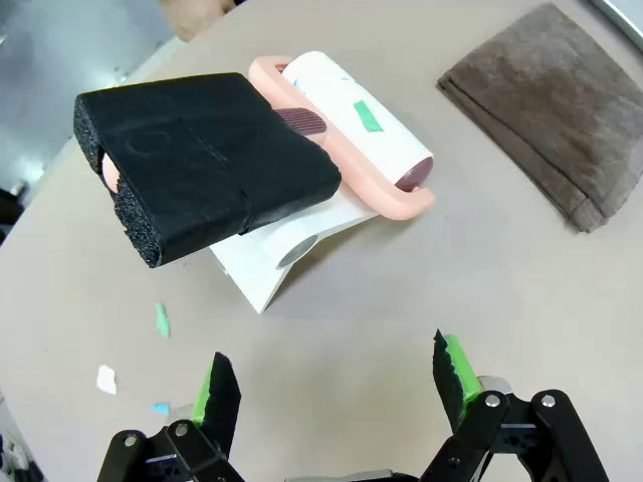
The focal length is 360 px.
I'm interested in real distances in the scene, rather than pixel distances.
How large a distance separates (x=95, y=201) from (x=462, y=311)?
31.3 cm

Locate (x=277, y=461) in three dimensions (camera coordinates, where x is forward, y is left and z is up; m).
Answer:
(0.235, 0.037, -0.147)

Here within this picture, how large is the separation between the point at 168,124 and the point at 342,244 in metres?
0.151

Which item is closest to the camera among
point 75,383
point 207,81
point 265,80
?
point 207,81

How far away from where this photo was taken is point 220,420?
0.353 ft

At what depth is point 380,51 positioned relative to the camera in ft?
0.851

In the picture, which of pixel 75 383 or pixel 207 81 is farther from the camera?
pixel 75 383

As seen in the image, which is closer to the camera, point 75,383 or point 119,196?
point 119,196

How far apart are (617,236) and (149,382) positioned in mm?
388

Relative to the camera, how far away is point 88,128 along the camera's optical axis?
0.339ft

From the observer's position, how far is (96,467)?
0.820ft

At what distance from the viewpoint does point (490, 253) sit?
0.766ft

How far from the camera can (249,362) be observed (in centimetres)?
24.4

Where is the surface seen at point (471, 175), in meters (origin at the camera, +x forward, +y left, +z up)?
(0.240, -0.102, 0.060)

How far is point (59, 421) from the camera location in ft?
0.851

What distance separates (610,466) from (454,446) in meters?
0.273

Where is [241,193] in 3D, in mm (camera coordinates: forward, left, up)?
(115, 28, 22)

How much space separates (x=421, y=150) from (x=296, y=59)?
0.094 m

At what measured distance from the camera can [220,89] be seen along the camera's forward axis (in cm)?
14.2

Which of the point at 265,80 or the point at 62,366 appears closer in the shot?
the point at 265,80

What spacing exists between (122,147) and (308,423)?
8.21 inches

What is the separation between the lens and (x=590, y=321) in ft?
0.717

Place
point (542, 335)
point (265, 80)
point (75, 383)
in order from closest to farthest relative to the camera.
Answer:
point (265, 80), point (542, 335), point (75, 383)
